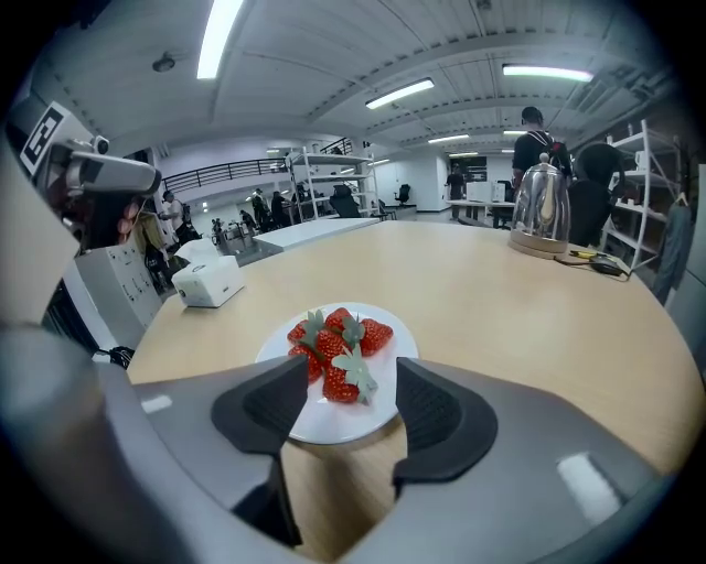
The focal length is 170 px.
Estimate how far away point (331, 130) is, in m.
3.228
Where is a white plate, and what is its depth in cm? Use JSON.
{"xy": [324, 422], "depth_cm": 8.9}
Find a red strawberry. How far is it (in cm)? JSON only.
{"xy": [378, 334], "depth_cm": 14.0}
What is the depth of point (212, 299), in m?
0.255
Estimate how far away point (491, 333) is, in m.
0.140
